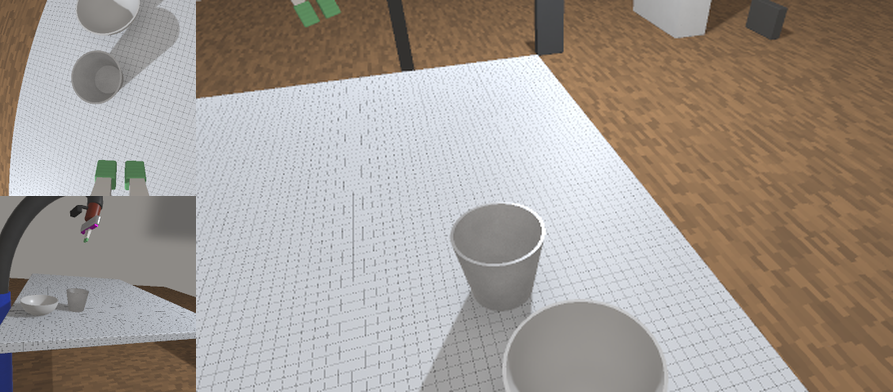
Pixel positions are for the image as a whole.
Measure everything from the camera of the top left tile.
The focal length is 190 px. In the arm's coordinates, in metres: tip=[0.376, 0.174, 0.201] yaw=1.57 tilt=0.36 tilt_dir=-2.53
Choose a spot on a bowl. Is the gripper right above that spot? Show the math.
Bowl: at (107, 6)
Spot straight below the gripper: (151, 111)
Offset right in the image ≈ -0.097 m
Offset up in the image ≈ 0.227 m
Image right, in the arm's axes = (cos(yaw), sin(yaw)) = (cos(1.57), sin(1.57)) = (0.001, 1.000)
Image up, in the arm's axes = (-sin(yaw), cos(yaw)) = (-1.000, 0.001)
Move = offset right × image right + offset up × image up = -0.097 × (0.001, 1.000) + 0.227 × (-1.000, 0.001) = (-0.227, -0.097) m
Goal = tip + move = (0.376, 0.174) + (-0.227, -0.097) = (0.149, 0.077) m
Distance to move = √((-0.227)² + (-0.097)²) = 0.247 m
Lined up (within 0.02 m)? 0.247 ≥ 0.02, so no
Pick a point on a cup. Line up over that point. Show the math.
Cup: at (97, 77)
Spot straight below the gripper: (151, 111)
Offset right in the image ≈ -0.116 m
Offset up in the image ≈ 0.068 m
Image right, in the arm's axes = (cos(yaw), sin(yaw)) = (cos(1.57), sin(1.57)) = (0.001, 1.000)
Image up, in the arm's axes = (-sin(yaw), cos(yaw)) = (-1.000, 0.001)
Move = offset right × image right + offset up × image up = -0.116 × (0.001, 1.000) + 0.068 × (-1.000, 0.001) = (-0.068, -0.116) m
Goal = tip + move = (0.376, 0.174) + (-0.068, -0.116) = (0.308, 0.058) m
Distance to move = √((-0.068)² + (-0.116)²) = 0.134 m
Lined up already (within 0.02 m)? 0.134 ≥ 0.02, so no
